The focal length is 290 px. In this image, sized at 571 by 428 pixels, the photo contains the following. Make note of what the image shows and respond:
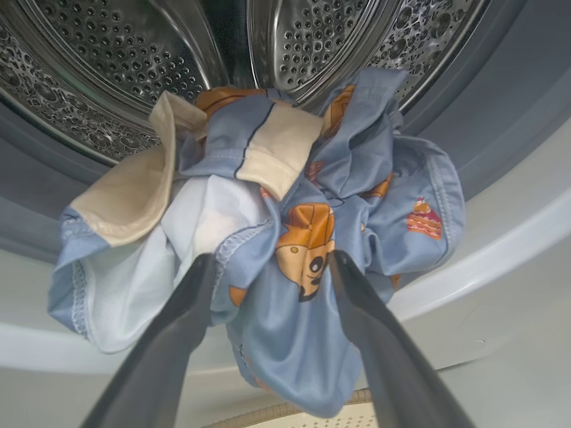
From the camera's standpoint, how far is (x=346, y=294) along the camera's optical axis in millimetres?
86

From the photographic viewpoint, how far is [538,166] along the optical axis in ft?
0.57

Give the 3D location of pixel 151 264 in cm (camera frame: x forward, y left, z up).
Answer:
(12.3, 5.8, -2.2)

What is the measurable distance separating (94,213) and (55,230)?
0.02 m

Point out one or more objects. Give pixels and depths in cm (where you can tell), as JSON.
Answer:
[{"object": "clothes", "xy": [297, 238], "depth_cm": 12.0}, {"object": "steel drum", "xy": [125, 53]}]

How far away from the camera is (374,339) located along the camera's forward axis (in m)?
0.07

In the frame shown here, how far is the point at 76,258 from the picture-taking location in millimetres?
106

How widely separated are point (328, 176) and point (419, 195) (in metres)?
0.04

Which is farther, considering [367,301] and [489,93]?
[489,93]

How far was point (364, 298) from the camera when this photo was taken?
82 mm

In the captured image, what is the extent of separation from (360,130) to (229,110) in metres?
0.06

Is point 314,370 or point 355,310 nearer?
point 355,310

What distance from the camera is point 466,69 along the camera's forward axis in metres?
0.16

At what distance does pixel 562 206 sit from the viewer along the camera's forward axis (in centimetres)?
17.9

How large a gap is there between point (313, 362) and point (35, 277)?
0.15 metres

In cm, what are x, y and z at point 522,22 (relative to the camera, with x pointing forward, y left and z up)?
(13.3, -11.1, 9.0)

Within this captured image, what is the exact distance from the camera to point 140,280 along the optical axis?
0.396 feet

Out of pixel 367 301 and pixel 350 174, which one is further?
pixel 350 174
